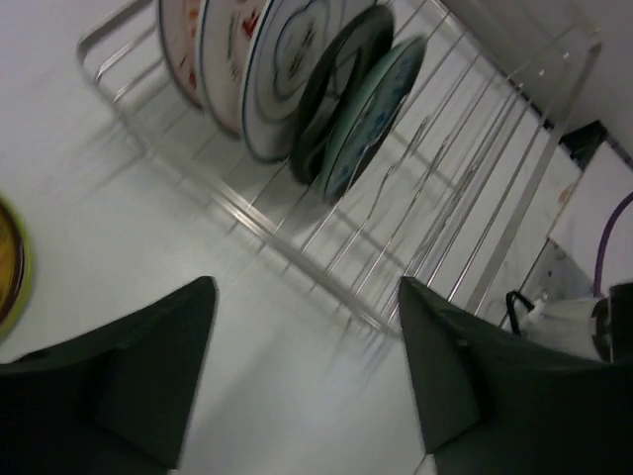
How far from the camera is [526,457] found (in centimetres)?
6.2

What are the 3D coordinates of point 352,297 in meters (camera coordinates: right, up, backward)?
(0.031, -0.050, -0.357)

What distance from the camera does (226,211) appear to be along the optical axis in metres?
0.338

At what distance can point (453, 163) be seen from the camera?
441 millimetres

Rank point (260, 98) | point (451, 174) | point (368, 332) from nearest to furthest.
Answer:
point (260, 98) → point (368, 332) → point (451, 174)

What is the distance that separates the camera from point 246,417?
12.19 inches

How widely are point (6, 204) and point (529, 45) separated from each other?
61.3 cm

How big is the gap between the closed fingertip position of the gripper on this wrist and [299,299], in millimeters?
198

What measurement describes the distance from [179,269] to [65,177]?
0.113 m

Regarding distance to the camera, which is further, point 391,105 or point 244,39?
point 391,105

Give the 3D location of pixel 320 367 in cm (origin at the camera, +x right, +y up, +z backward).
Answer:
(0.2, -10.9, -33.9)

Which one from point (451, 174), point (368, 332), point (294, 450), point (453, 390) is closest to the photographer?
point (453, 390)

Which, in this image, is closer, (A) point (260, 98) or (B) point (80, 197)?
(A) point (260, 98)

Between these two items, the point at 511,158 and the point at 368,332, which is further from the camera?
the point at 511,158

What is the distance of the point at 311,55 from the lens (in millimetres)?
301

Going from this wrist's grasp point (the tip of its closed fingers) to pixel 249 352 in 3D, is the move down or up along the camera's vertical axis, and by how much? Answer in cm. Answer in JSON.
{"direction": "down", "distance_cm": 7.5}

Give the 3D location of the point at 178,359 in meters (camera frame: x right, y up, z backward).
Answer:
(-0.041, -0.034, -0.113)

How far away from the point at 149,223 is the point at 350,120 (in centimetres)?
18.3

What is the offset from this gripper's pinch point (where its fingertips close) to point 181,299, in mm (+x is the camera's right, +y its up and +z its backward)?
(-36, -1, 32)

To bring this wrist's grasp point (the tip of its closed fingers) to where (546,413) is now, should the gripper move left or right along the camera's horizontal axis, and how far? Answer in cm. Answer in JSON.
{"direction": "right", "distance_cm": 3.8}

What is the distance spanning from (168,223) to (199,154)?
6.7 centimetres

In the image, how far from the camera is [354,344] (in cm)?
35.3

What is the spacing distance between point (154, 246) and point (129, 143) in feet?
0.296

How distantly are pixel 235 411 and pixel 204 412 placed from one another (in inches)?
0.97

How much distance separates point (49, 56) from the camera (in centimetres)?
31.3

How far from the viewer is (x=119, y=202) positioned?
309 mm

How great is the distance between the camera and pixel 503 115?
48.7 cm
